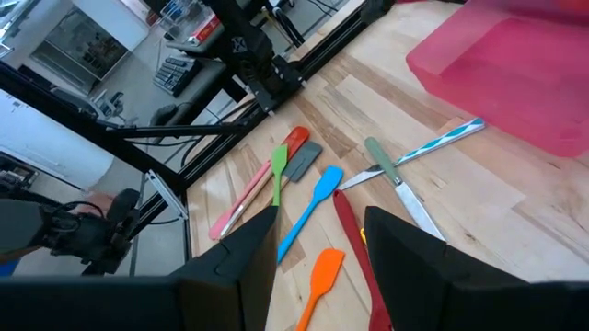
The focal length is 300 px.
Q: Teleop check — nudging the hand 0.9 meters forward, would it still be short of the blue spoon?
[a] No [b] Yes
A: a
Q: Along the approach direction, how far is the silver blade located at <409, 200> past the fingertips?
[a] 0.122 meters [b] 1.180 meters [c] 0.260 meters [d] 0.554 meters
A: c
Q: Left or right of the claw is the blue spoon?
[a] left [b] right
A: b
Q: Tell me if the silver blade located at <409, 200> is further right than the fingers.
[a] No [b] Yes
A: b
